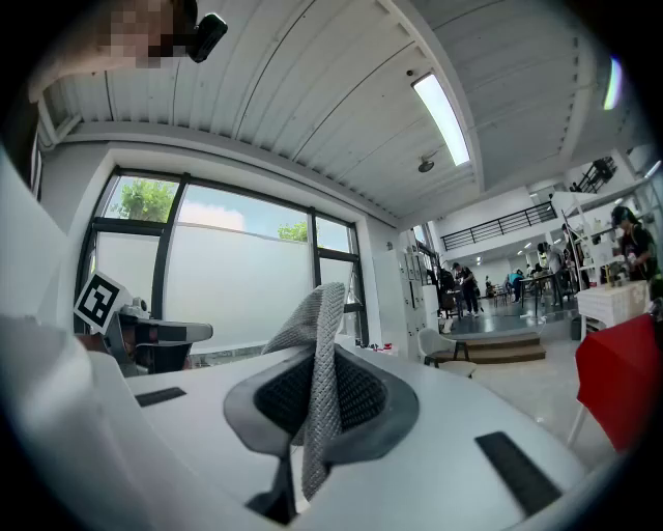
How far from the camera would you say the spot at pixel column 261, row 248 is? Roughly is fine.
1.7 m
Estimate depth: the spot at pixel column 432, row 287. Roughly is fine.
2.6 m
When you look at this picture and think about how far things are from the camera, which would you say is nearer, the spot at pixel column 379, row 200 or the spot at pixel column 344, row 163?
the spot at pixel column 344, row 163
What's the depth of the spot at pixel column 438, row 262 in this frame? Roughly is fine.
3.1 m
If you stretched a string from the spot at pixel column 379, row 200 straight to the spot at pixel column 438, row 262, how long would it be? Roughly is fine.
1.9 m
